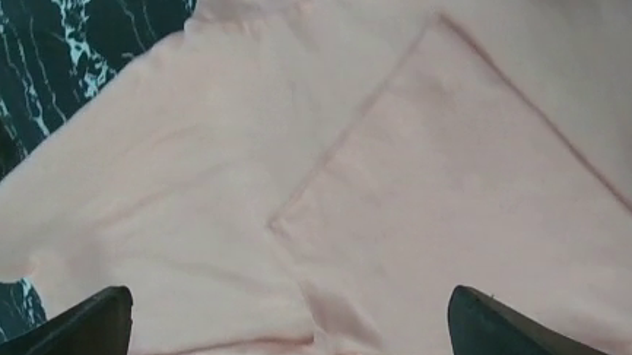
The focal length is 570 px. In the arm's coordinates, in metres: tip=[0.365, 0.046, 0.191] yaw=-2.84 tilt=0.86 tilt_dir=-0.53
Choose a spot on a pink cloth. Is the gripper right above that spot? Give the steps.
Pink cloth: at (440, 79)
Spot straight below the gripper: (509, 186)
Offset right in the image ≈ -0.039 m
Offset up in the image ≈ 0.050 m
Image right, in the arm's axes = (cos(yaw), sin(yaw)) = (cos(-2.84), sin(-2.84)) = (-0.955, -0.297)
Image up, in the arm's axes = (-sin(yaw), cos(yaw)) = (0.297, -0.955)
Move = offset right · image right + offset up · image up = -0.039 · (-0.955, -0.297) + 0.050 · (0.297, -0.955) = (0.052, -0.036) m
Target = tip + move = (0.365, 0.046) + (0.052, -0.036) = (0.417, 0.010) m
Distance to move = √(0.052² + (-0.036)²) = 0.063 m
Lined up (within 0.02 m)? 0.063 ≥ 0.02, so no
